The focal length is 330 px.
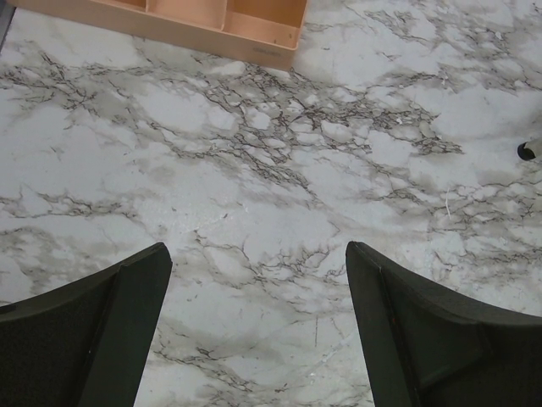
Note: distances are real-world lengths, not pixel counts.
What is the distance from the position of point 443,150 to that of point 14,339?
1.457ft

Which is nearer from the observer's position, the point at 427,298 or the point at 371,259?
the point at 427,298

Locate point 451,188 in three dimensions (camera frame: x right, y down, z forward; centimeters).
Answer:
(21.7, -2.4, 40.2)

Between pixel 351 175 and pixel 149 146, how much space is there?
0.231m

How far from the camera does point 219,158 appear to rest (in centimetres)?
37.1

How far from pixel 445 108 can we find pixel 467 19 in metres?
0.141

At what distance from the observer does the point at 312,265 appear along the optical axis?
364mm

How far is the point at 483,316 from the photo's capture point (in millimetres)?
66

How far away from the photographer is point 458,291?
15.01 inches

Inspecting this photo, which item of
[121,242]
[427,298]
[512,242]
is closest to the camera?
[427,298]

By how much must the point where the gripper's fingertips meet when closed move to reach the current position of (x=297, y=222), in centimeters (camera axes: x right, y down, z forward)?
(3.3, -0.2, 22.1)

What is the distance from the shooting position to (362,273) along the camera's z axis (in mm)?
126

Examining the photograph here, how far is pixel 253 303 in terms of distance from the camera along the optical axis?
13.76 inches

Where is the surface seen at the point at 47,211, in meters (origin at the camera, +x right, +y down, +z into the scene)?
(-0.232, 0.004, 0.337)

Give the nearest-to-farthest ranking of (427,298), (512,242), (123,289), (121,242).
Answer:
(427,298), (123,289), (121,242), (512,242)

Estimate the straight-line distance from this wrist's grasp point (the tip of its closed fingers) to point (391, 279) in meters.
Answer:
0.067

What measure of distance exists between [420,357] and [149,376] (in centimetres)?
32.2

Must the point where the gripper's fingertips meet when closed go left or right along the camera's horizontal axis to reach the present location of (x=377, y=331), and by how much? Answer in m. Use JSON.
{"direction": "right", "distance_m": 0.041}

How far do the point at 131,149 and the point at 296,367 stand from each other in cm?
29.1

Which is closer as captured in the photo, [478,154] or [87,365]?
[87,365]

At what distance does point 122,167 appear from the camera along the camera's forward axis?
35.5 cm

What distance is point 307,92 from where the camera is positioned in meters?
0.398

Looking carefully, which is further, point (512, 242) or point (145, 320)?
point (512, 242)

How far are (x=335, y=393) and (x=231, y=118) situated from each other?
320 mm

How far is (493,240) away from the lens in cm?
39.8

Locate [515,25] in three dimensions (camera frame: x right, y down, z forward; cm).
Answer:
(33.5, -25.3, 45.7)

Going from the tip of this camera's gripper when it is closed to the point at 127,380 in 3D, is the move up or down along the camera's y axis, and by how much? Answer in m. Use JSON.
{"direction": "down", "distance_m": 0.037}
